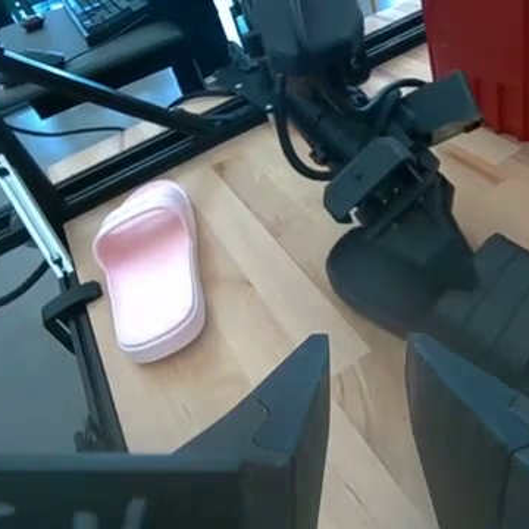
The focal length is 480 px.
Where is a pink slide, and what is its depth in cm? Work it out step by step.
Pixel: (144, 241)
Edge pixels: (107, 284), (196, 259)
Span in the image = √((196 − 107)² + (284 − 259)²) = 92 px
Real span ≈ 8.9 cm
Distance from the camera = focal length × real span / span in the image = 480 × 8.9 / 92 = 46.4 cm
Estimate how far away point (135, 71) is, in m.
0.87
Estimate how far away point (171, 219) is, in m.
0.48
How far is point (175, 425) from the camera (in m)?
0.37
